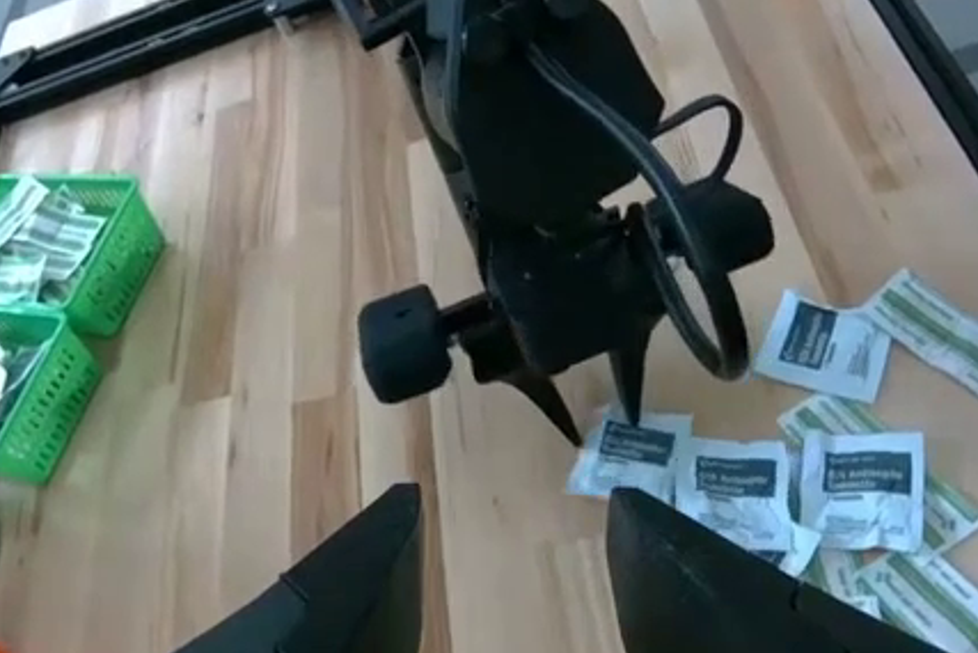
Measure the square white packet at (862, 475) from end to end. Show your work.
True size ≈ 5.3 cm
Edges: (861, 547), (863, 435)
Apparent size = sqrt((863 - 861)^2 + (547 - 435)^2) = 112 px
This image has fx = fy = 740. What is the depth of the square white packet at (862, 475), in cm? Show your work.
Depth = focal length * true size / apparent size = 740 * 5.3 / 112 = 35.0 cm
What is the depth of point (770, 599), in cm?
7.2
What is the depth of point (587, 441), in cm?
38.7
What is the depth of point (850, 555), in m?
0.322
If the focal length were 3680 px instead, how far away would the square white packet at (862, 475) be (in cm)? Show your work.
Depth = focal length * true size / apparent size = 3680 * 5.3 / 112 = 174.1 cm
